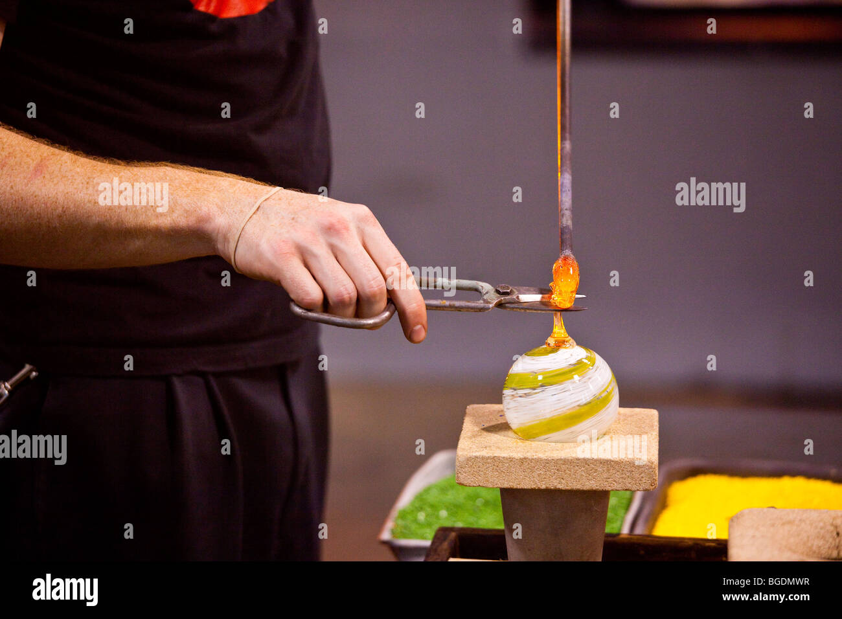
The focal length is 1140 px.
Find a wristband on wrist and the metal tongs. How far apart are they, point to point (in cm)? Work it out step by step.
Wristband on wrist: at (247, 221), depth ≈ 86.4 cm
Metal tongs: at (482, 304), depth ≈ 85.6 cm
Offset across the image ≈ 18.8 cm
Depth offset = 86.4 - 85.6 = 0.8 cm
Total distance = √(offset across the image² + depth offset²) = √(18.8² + 0.8²) = 18.8 cm
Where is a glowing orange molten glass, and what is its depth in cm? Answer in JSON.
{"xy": [565, 280], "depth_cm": 89.6}
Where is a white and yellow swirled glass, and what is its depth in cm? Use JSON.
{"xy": [560, 394], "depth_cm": 87.1}
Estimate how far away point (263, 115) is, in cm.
110.1
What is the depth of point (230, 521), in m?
1.128
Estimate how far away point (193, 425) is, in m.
1.085
